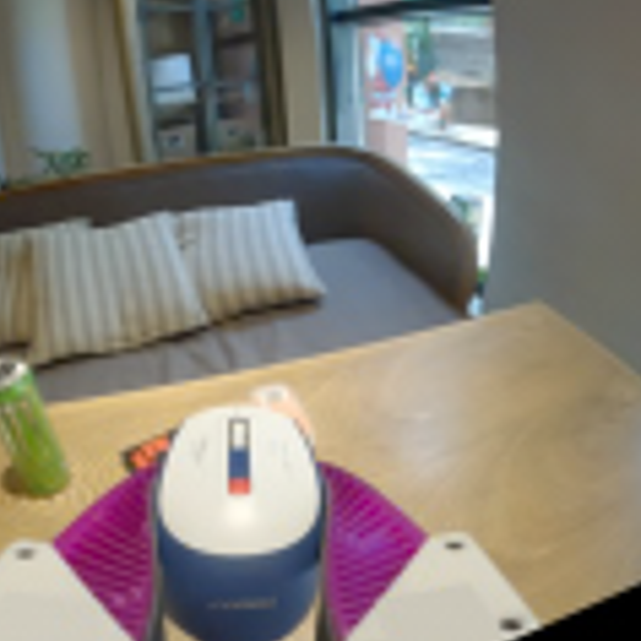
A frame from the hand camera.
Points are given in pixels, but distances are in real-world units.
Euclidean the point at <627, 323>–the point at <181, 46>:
2352 millimeters
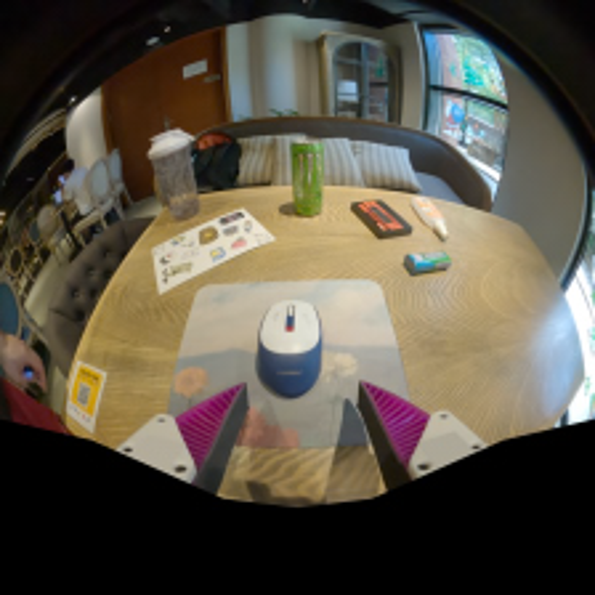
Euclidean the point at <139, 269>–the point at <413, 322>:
470 millimeters
